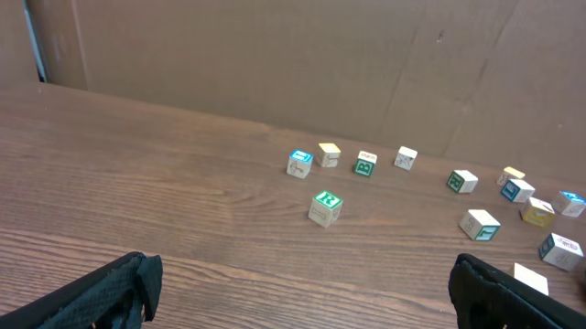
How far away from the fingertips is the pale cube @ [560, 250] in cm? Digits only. 44.3
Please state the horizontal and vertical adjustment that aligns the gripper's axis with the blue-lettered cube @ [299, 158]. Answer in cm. right 0.9, down 11.6
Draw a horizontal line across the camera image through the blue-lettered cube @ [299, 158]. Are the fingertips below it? yes
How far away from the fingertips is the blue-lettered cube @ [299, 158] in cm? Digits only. 35.7
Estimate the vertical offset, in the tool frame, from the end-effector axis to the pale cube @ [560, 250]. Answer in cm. down 18.8
